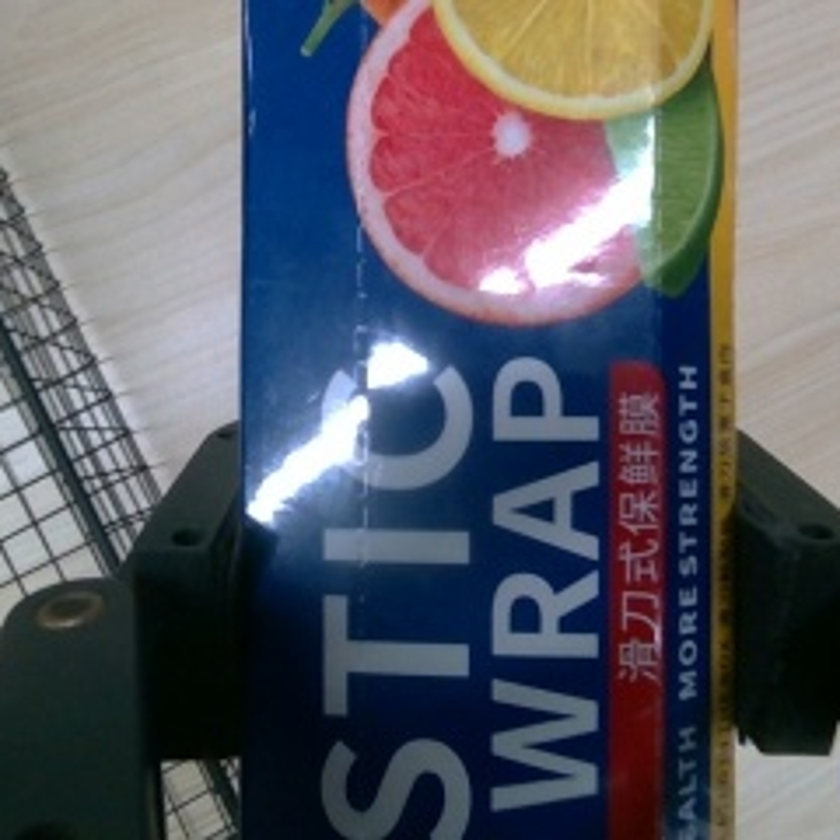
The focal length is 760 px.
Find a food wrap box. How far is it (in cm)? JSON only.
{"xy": [491, 425], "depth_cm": 7.5}
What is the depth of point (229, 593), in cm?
7.5
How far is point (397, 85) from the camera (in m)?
0.075
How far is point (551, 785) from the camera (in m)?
0.074
